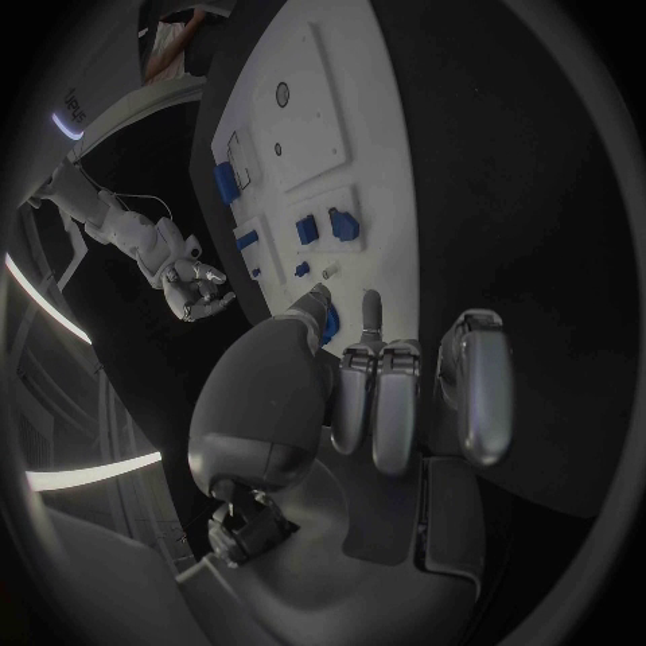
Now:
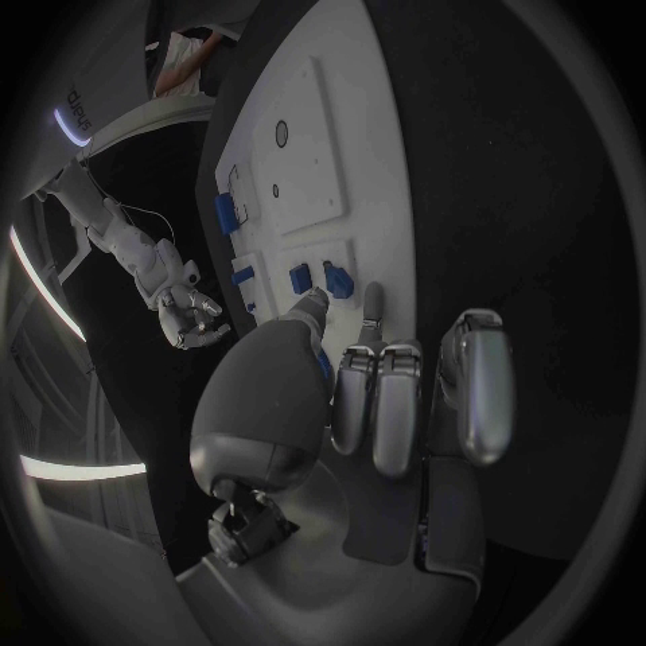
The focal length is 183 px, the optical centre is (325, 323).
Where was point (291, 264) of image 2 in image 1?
[296, 218]
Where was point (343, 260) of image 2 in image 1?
[348, 205]
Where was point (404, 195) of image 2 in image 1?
[403, 139]
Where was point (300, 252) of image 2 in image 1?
[305, 205]
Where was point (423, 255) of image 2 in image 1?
[423, 193]
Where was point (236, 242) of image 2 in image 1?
[236, 211]
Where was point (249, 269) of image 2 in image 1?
[252, 234]
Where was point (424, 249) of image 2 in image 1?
[424, 188]
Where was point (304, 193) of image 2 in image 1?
[307, 146]
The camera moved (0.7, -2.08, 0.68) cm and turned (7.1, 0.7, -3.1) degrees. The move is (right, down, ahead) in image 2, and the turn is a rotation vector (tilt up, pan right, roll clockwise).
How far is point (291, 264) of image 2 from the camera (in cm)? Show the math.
Match in image 1: (296, 218)
Lens distortion: too large to triangulate
Estimated depth ≈ 20.7 cm
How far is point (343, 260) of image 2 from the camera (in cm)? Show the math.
Match in image 1: (348, 205)
Lens distortion: too large to triangulate
Estimated depth ≈ 14.8 cm
